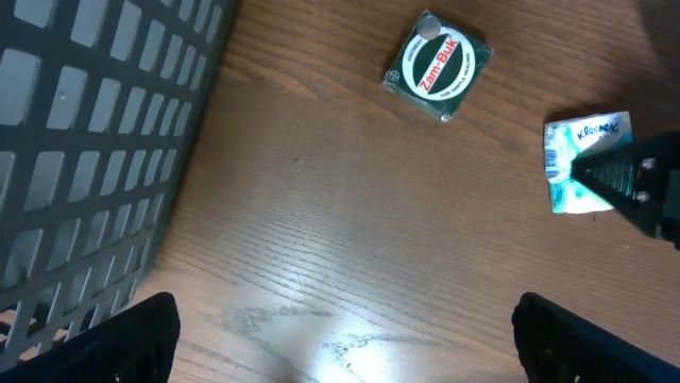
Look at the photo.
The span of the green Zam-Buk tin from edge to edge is 0.061 m.
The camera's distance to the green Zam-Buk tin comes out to 0.263 m.
